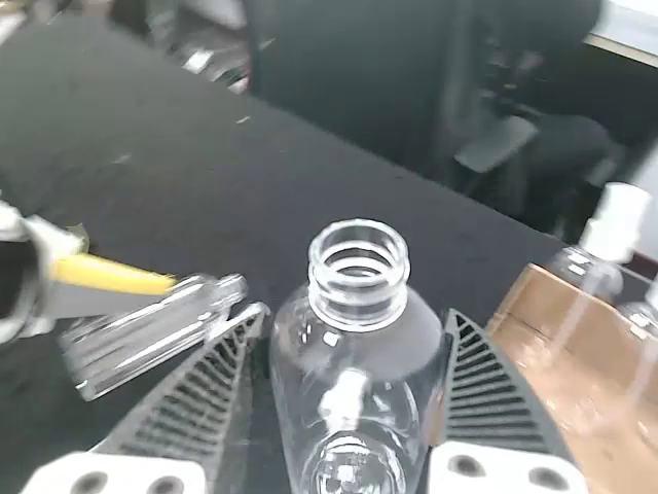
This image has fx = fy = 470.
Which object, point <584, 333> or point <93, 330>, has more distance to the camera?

Point <584, 333>, I'd say.

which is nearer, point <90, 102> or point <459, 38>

Point <90, 102>, by the look of it.

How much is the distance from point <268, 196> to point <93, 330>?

Somewhere around 18.6 cm.

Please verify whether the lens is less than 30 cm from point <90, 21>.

No

